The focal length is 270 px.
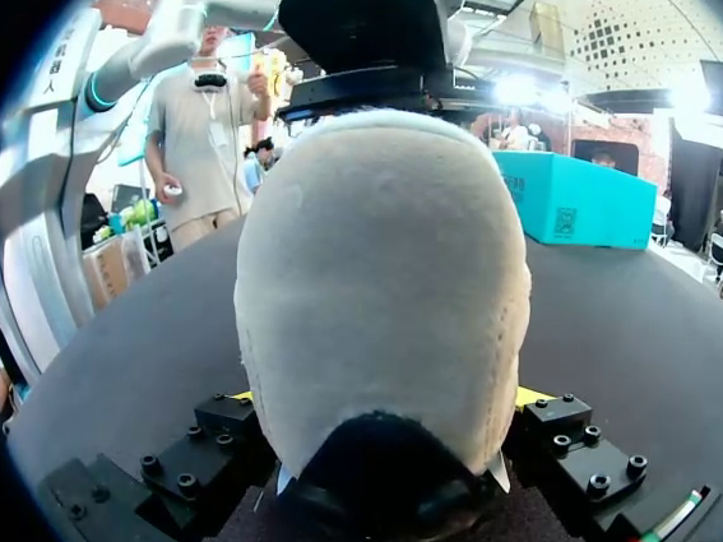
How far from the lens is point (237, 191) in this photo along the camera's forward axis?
95.3 cm

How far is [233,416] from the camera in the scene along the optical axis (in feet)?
0.214

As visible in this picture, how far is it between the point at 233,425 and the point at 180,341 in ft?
0.553

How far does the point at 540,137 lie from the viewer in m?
3.517

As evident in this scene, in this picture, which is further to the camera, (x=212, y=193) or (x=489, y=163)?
(x=212, y=193)

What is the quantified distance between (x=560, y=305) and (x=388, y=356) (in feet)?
0.719

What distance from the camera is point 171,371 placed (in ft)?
0.495

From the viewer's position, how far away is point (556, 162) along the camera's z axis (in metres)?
0.282

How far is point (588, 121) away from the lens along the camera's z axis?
331.3cm

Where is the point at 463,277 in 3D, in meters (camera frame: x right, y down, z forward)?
(0.020, 0.001, 0.050)

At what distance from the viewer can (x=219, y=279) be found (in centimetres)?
29.5

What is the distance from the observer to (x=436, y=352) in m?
0.049

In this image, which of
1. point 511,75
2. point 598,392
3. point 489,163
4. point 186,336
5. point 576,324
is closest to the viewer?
point 489,163

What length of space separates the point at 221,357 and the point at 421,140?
18.4cm

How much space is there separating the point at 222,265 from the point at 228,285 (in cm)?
7.7

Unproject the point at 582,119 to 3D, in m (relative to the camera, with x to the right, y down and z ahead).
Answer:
(4.250, -3.211, 3.357)

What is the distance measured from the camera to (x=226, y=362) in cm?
16.2

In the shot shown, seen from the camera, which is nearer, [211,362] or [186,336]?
[211,362]

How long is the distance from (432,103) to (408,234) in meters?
0.100

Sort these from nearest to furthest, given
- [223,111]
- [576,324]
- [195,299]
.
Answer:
[576,324] → [195,299] → [223,111]

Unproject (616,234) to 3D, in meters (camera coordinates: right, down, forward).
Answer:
(0.438, -0.075, 0.306)

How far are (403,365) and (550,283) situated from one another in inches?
10.03
